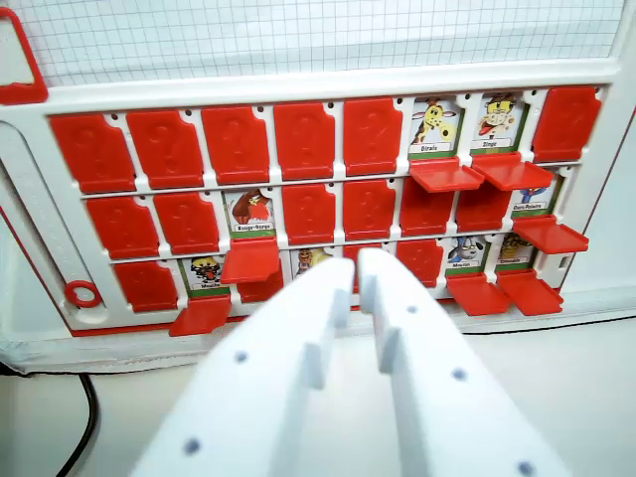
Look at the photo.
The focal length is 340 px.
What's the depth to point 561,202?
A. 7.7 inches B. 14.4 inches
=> A
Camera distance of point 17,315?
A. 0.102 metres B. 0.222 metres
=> B
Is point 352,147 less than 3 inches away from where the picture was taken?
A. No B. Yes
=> A
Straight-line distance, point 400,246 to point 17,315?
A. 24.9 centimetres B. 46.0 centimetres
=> A
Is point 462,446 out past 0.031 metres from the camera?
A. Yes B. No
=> A
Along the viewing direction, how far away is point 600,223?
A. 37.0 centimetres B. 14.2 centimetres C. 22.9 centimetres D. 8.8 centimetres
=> C
